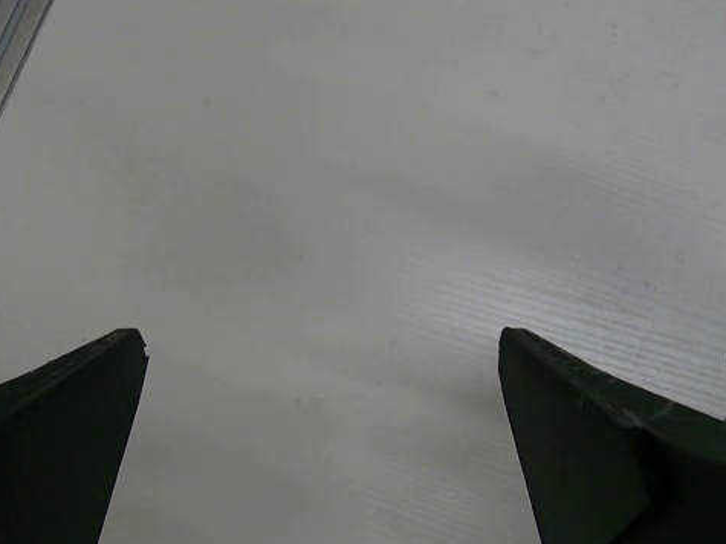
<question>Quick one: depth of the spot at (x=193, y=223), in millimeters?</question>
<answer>about 306 mm</answer>
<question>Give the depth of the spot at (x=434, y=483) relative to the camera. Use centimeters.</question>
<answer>about 28.7 cm</answer>
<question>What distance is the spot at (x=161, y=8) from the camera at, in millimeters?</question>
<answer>about 329 mm</answer>
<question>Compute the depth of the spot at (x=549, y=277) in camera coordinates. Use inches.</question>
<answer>about 12.3 in</answer>
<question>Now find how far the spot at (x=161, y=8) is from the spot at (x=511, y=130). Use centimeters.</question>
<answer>about 20.5 cm</answer>
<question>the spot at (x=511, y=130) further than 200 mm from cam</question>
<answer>yes</answer>
